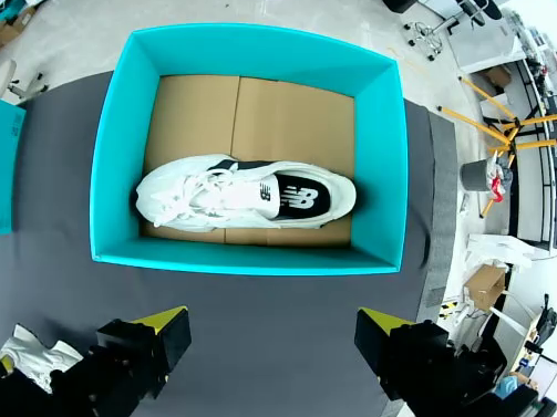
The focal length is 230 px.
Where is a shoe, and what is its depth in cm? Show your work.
Pixel: (202, 193)
Opposite edges: (245, 162), (245, 227)
Size in the image = 227 - 162 = 65 px
Actual size ≈ 7.9 cm
Depth = focal length × actual size / size in the image = 230 × 7.9 / 65 = 28.0 cm
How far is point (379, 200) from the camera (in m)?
0.31
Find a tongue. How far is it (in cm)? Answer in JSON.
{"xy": [243, 195], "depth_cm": 26.5}
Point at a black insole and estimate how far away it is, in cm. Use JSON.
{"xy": [305, 198], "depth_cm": 31.8}
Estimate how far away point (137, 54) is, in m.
0.21
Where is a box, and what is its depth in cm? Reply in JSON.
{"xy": [268, 53], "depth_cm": 26.3}
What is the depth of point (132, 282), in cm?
34.1
